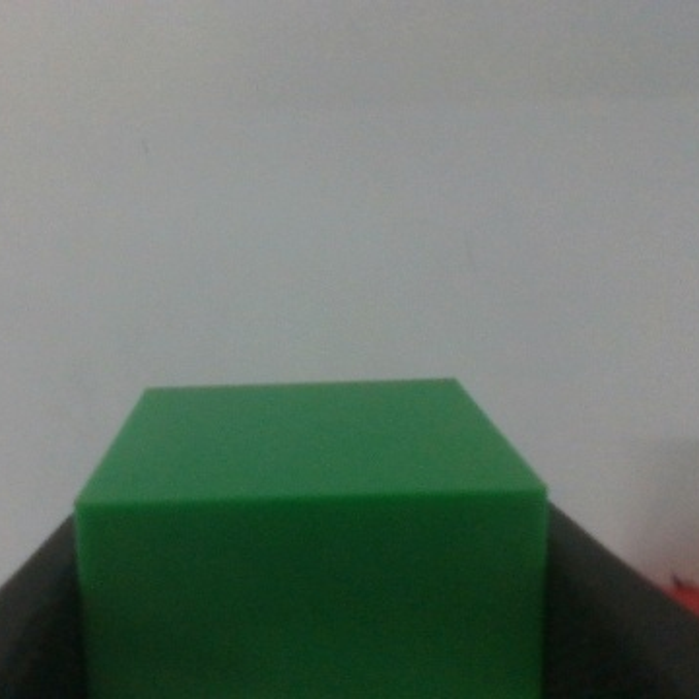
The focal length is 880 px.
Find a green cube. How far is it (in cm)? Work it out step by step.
Pixel: (313, 517)
Edges: (78, 539), (544, 539)
Apparent span = 544 - 78 = 466 px
Physical span ≈ 5.3 cm
Distance from the camera = focal length · physical span / apparent span = 880 · 5.3 / 466 = 10.0 cm
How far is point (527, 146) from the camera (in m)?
0.266
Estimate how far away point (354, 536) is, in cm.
10.3
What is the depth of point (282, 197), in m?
0.264
